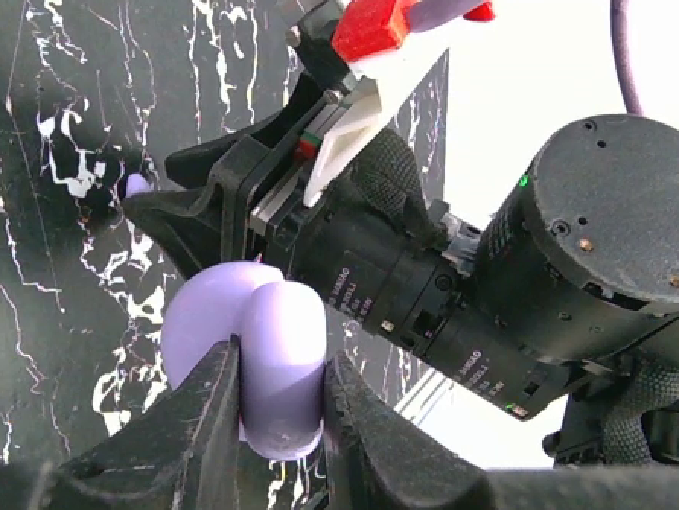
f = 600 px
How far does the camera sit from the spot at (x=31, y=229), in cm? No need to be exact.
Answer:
I'd estimate 25 cm.
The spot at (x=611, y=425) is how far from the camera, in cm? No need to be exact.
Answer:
21 cm from the camera.
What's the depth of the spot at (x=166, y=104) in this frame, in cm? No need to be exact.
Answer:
I'd estimate 32 cm.
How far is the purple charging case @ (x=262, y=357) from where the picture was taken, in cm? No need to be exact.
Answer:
Estimated at 13 cm.
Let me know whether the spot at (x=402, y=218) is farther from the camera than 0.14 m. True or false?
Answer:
True.
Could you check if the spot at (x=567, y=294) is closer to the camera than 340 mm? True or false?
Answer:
True.
